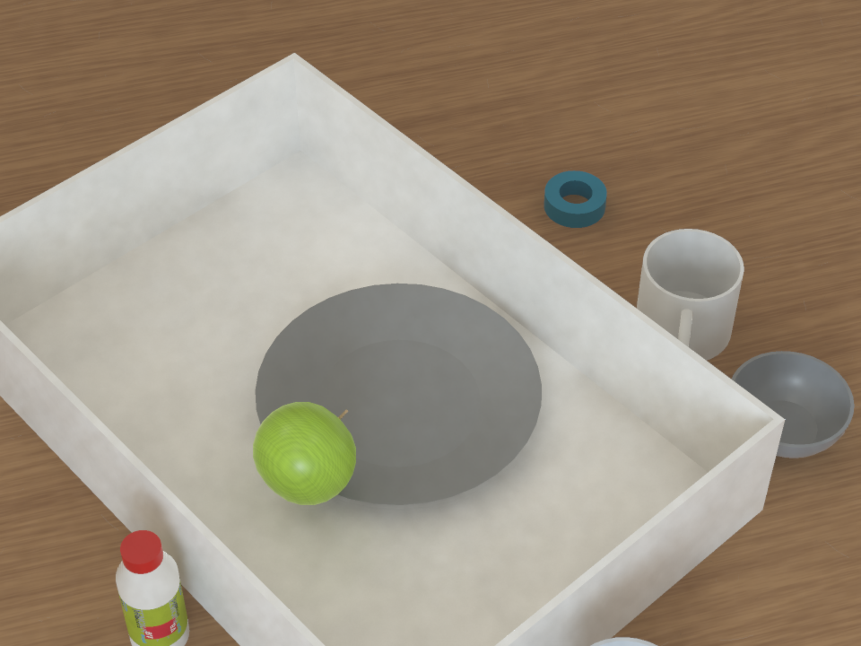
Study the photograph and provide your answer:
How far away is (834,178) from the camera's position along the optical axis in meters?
1.687

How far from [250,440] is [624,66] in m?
0.612

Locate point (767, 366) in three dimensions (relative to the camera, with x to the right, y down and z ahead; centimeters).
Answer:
(29.2, 3.8, 148.7)

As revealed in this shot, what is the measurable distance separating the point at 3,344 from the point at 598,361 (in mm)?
503

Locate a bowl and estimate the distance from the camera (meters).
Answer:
(800, 399), 1.491 meters

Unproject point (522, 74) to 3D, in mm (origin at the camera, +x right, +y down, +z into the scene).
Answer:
(96, -259, 1791)

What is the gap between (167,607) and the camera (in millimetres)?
1283

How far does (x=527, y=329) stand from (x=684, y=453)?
190mm

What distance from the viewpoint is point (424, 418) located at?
1477mm

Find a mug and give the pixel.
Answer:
[692,277]

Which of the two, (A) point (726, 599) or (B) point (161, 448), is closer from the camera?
(A) point (726, 599)

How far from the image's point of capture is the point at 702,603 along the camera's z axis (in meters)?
1.362

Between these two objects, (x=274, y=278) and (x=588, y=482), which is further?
(x=274, y=278)

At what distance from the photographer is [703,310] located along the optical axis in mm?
1477

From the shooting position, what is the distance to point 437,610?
1354mm

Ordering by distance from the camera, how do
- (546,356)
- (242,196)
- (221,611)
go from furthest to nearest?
(242,196) > (546,356) > (221,611)

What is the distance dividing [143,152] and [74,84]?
0.885ft

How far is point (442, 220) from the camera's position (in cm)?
156.5

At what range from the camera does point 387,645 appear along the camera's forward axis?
4.372 feet
